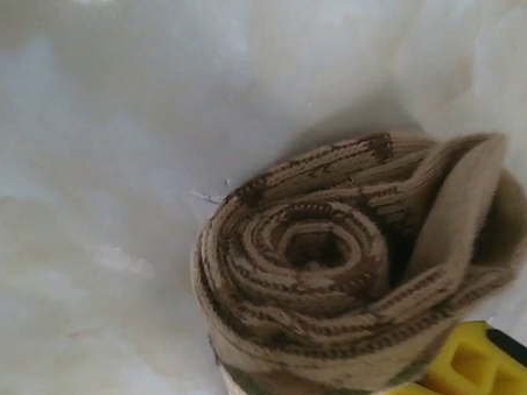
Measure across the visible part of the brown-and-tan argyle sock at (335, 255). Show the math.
Physical span ≈ 5.4 cm
Edge pixels: (253, 178), (438, 353)
Span in pixels = √((438 - 253)² + (353 - 178)²) = 255 px
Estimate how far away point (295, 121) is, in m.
0.10
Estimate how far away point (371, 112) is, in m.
0.11
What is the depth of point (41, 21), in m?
0.07
